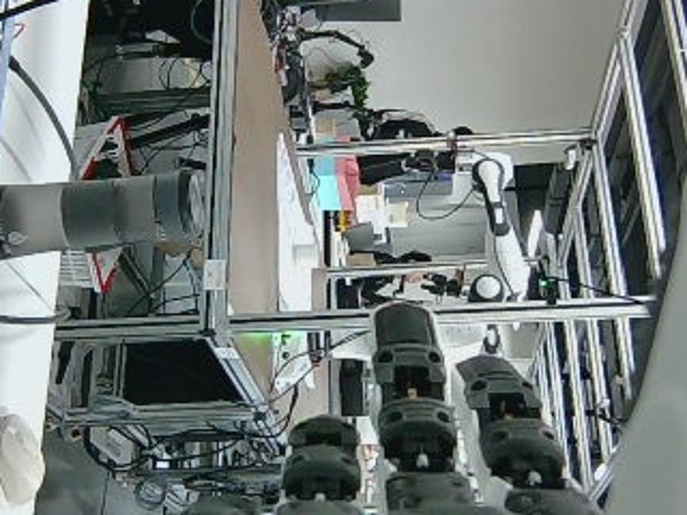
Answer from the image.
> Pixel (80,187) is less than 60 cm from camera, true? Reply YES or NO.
NO
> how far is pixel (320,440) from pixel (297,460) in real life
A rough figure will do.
around 1 cm
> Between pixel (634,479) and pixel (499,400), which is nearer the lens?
pixel (634,479)
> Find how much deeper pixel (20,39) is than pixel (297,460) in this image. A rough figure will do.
around 93 cm
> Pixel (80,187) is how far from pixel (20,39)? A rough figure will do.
around 23 cm
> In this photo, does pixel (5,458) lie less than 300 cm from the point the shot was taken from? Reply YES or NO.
YES
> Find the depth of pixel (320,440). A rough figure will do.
around 22 cm
